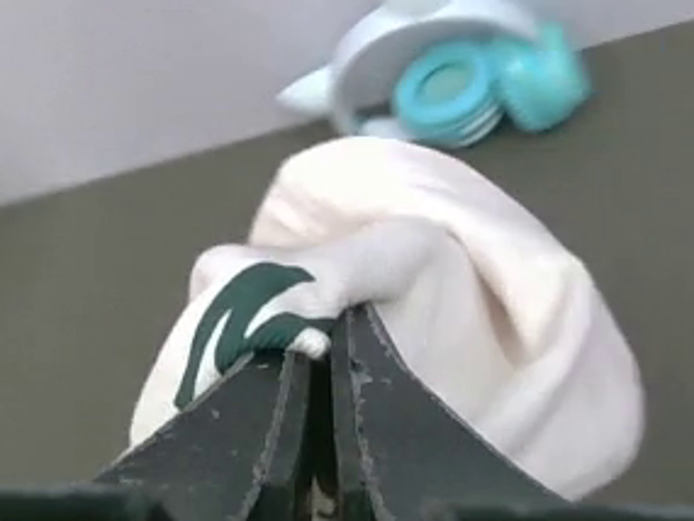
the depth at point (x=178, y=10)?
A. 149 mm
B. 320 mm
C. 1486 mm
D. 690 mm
D
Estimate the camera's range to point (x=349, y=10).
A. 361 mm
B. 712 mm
B
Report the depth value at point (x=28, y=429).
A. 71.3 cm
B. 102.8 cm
A
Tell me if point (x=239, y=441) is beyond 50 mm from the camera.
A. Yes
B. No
A
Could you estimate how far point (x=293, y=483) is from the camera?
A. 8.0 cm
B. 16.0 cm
A
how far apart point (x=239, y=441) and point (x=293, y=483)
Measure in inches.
0.4 in
